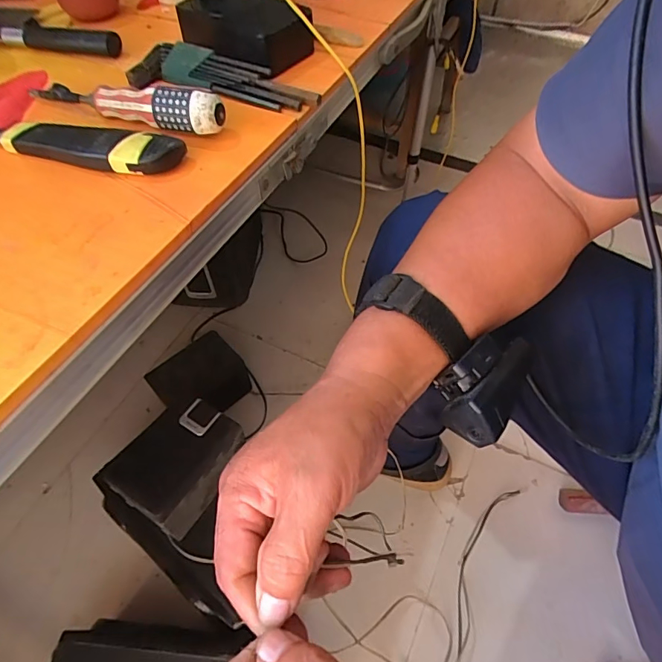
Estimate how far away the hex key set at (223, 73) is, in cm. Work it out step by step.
Opposite edges: (129, 68), (320, 99)
Actual size ≈ 17.1 cm
Size in the image = √((320 - 129)² + (99 - 68)²) = 193 px
Focal length ≈ 440 px
Distance = focal length × actual size / size in the image = 440 × 17.1 / 193 = 39.0 cm
